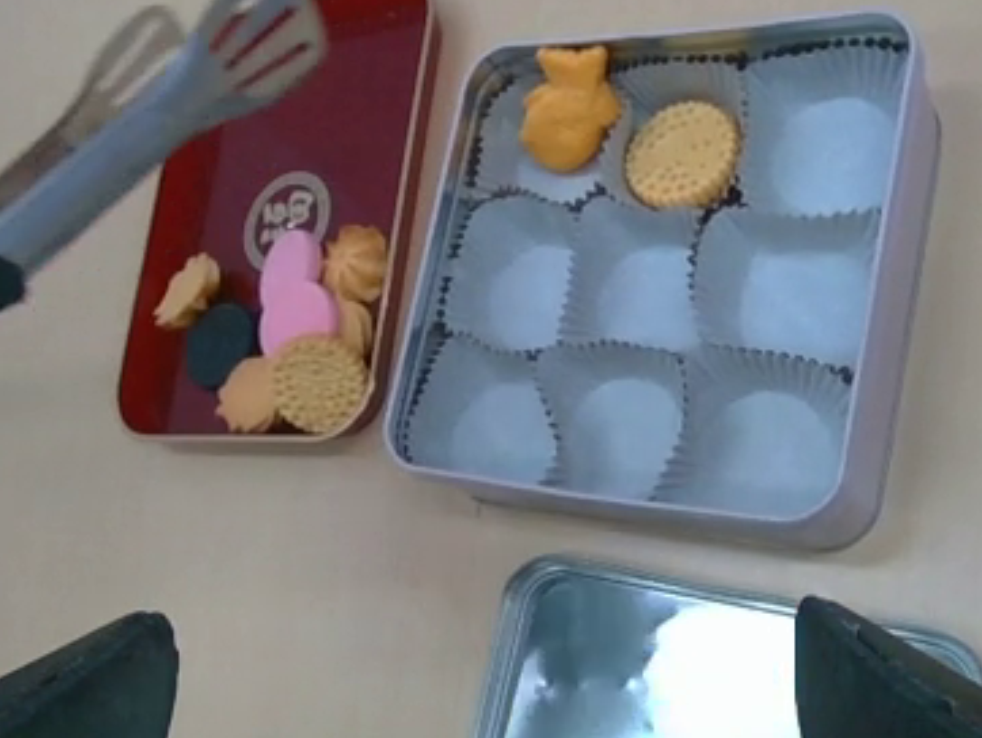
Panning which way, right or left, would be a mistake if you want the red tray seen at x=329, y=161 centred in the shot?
right
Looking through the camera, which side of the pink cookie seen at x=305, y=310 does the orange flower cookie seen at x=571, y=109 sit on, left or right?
right
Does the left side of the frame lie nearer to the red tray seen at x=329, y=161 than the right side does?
yes
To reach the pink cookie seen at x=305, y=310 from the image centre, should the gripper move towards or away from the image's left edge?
towards
